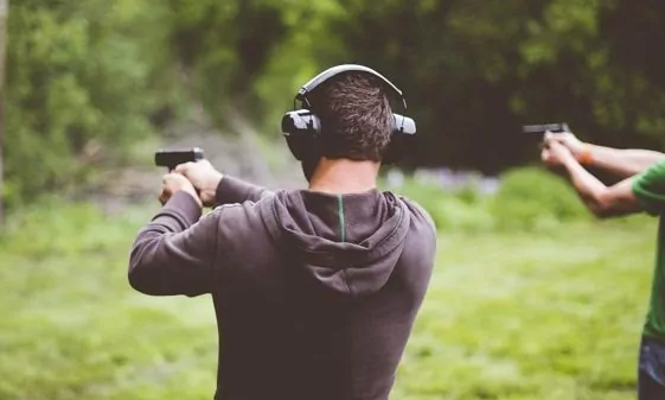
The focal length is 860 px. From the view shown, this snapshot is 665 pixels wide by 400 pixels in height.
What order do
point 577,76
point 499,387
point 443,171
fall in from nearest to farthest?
point 499,387, point 577,76, point 443,171

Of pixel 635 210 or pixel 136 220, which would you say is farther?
pixel 136 220

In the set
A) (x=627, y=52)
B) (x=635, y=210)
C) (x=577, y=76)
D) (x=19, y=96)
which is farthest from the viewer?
(x=19, y=96)

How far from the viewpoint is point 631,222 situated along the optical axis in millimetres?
16525

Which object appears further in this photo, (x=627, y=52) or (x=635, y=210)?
(x=627, y=52)

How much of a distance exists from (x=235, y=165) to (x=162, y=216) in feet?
104

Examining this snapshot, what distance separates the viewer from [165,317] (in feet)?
29.7

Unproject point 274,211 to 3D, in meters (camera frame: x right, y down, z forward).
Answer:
(-0.14, 0.03, 2.07)

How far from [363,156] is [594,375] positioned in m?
5.36

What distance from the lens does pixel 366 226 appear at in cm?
212

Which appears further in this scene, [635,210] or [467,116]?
[467,116]

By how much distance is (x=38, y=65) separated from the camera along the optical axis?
16.2 metres

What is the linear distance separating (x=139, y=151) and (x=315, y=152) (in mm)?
23931

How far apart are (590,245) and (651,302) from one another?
11062 mm

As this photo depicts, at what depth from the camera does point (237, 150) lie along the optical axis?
35.0 m

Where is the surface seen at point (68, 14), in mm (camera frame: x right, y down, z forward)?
(-5193, -3635, 16723)

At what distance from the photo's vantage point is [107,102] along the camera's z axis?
21.5 metres

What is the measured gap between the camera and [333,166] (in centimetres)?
214

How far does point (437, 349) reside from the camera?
7.78 metres

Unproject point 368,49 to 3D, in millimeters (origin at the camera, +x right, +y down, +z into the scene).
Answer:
(1136, -4831, 27743)

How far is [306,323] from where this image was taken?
2.11 m

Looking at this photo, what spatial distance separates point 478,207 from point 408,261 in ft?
49.7

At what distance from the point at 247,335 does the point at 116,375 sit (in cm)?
509
